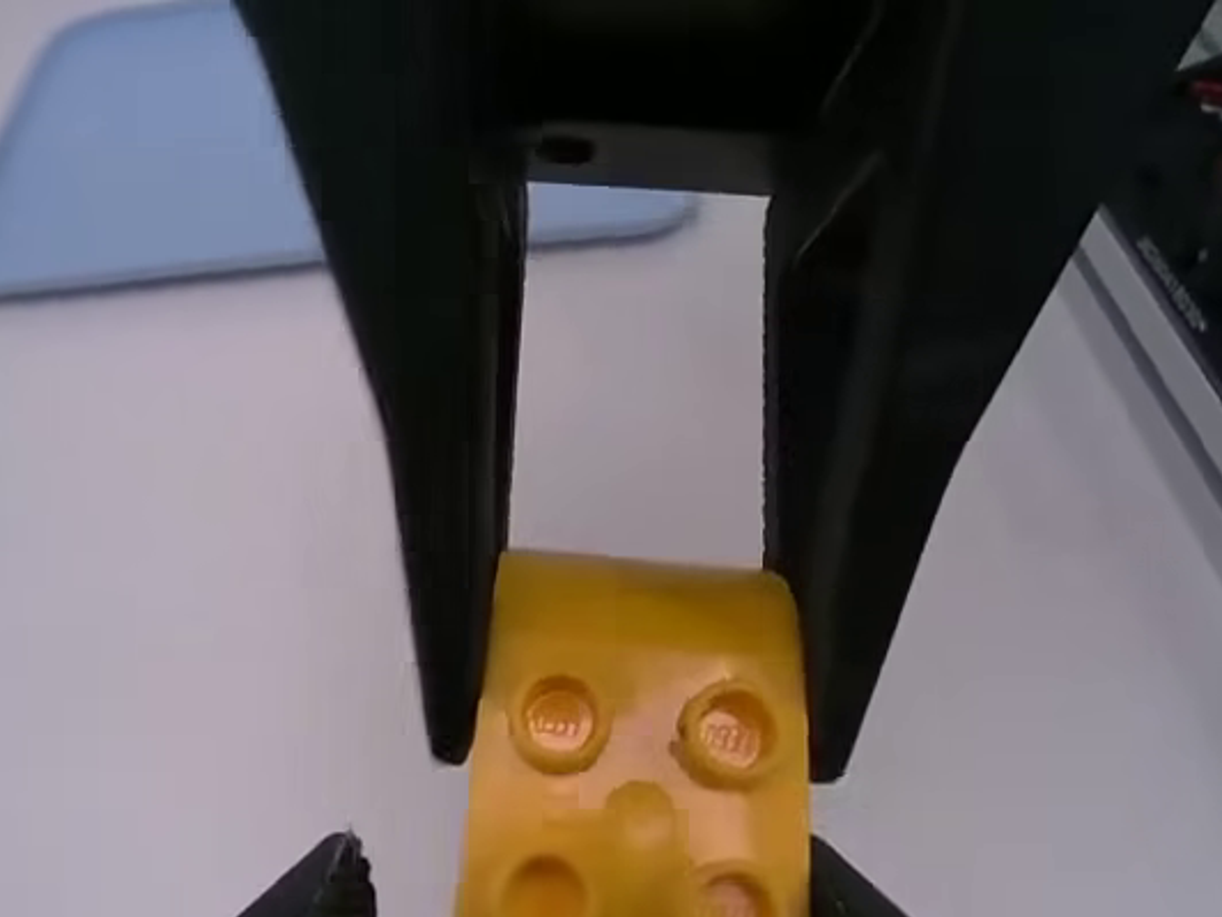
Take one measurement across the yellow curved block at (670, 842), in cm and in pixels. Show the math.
Physical span: about 3.1 cm
Edges: (469, 826), (807, 854)
Apparent span = sqrt((807 - 469)^2 + (854 - 826)^2) = 339 px
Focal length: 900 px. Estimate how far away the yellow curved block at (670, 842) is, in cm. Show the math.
Distance from the camera = focal length * physical span / apparent span = 900 * 3.1 / 339 = 8.2 cm
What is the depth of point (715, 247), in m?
0.420
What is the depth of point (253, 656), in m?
0.317
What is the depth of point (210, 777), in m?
0.293
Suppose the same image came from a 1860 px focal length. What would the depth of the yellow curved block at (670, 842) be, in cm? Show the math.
Distance from the camera = focal length * physical span / apparent span = 1860 * 3.1 / 339 = 17.0 cm
